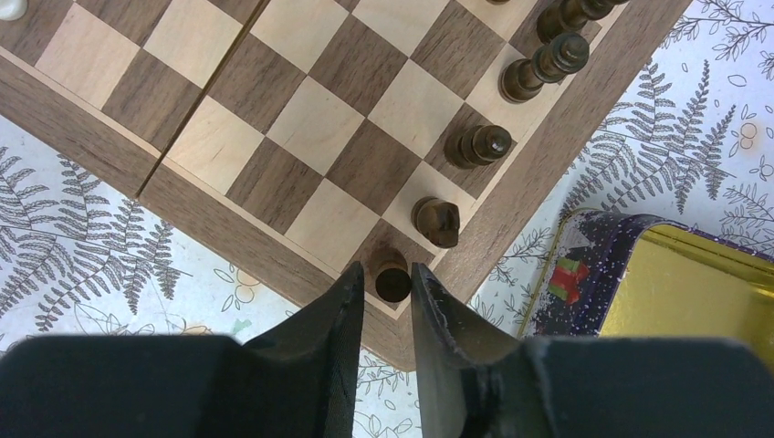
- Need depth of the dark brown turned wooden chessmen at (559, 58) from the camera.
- 12.5 centimetres.
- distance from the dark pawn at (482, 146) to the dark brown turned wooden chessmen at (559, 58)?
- 3.6 centimetres.
